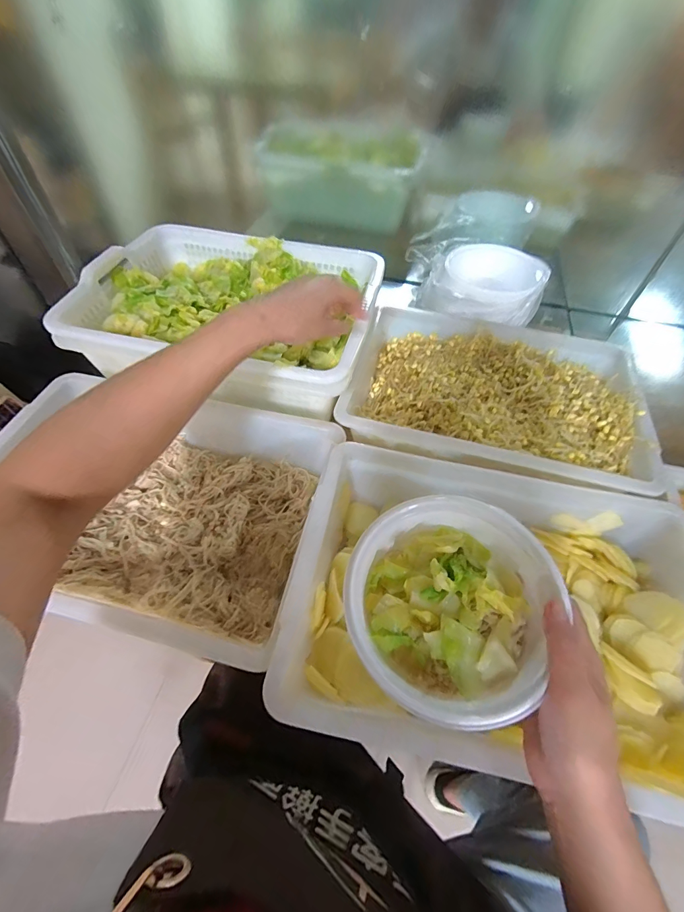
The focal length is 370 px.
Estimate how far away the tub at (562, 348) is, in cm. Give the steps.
Edge pixels: (336, 401), (663, 461)
Real size ~ 49.8 cm
Apparent size = sqrt((663 - 336)**2 + (461 - 401)**2) = 332 px
Distance = focal length * real size / apparent size = 370 * 49.8 / 332 = 55.5 cm
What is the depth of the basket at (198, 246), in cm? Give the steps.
Edge pixels: (45, 314), (352, 372)
Real size ~ 46.9 cm
Apparent size = sqrt((352 - 45)**2 + (372 - 314)**2) = 312 px
Distance = focal length * real size / apparent size = 370 * 46.9 / 312 = 55.6 cm
